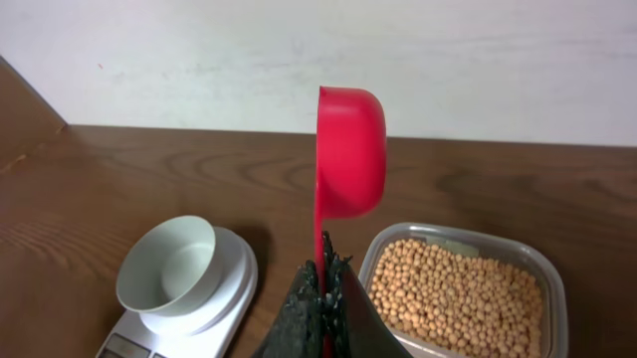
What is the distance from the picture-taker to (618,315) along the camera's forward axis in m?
0.291

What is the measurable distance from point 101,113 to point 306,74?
2.044 ft

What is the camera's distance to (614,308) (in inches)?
11.63

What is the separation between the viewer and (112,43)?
616 millimetres

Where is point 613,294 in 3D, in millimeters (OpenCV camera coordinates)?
(282, 111, 303)

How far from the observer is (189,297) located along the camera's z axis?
330 millimetres

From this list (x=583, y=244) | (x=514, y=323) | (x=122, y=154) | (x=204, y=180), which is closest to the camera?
(x=514, y=323)

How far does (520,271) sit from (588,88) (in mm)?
253

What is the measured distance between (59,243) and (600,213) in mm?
804

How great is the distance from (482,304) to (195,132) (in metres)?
0.629

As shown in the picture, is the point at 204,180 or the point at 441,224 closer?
the point at 441,224

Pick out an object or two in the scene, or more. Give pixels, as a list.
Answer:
- red plastic measuring scoop [350, 149]

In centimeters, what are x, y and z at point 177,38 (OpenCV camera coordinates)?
(-23.5, -23.7, 54.7)

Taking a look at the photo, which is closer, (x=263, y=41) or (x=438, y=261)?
(x=438, y=261)

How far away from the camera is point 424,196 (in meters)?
0.435

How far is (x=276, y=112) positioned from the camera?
1.931 ft

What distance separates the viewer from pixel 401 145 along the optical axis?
1.691 ft

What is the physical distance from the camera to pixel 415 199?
1.427 ft
